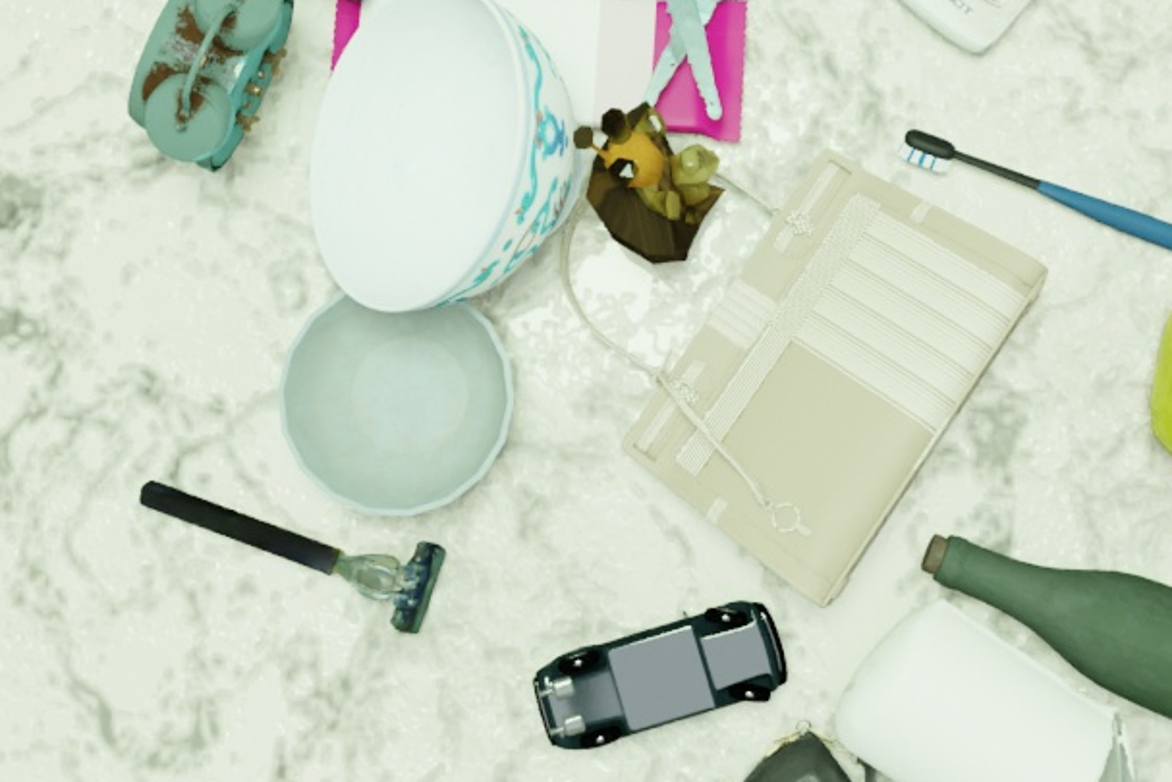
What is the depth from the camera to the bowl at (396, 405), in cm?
80.9
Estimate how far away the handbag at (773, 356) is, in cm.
80.7
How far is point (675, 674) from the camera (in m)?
0.77
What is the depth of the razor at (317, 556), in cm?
81.2
